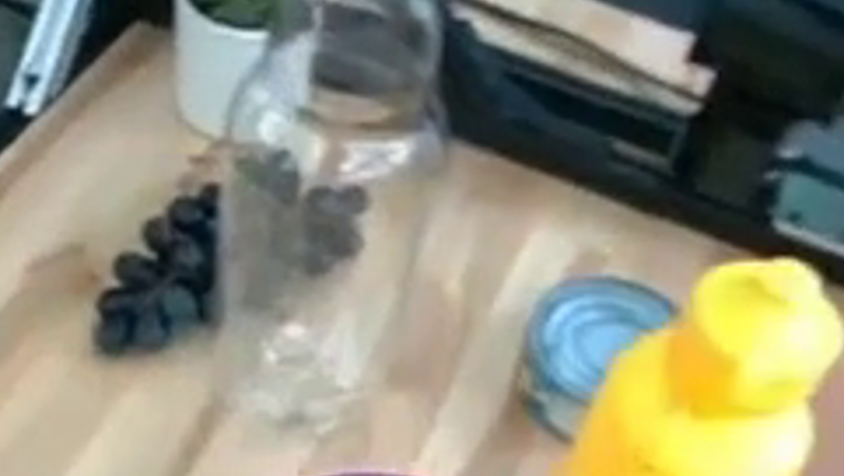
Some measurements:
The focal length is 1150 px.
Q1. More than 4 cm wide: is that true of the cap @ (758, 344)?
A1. yes

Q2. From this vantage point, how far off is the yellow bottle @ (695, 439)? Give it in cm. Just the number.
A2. 37.2

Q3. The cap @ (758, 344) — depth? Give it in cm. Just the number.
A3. 34.3

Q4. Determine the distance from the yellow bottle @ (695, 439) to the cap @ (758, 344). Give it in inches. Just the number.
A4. 1.7

